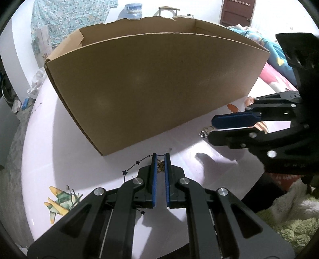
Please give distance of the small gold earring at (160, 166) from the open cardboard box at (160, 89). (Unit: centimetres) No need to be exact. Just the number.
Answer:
8
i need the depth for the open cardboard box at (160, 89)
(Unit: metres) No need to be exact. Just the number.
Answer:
0.09
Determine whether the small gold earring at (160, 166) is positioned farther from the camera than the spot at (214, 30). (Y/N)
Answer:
N.
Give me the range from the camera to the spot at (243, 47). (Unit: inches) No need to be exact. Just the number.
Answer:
3
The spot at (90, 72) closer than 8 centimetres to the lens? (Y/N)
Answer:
Y.
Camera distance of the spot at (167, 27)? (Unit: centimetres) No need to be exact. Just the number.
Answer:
23
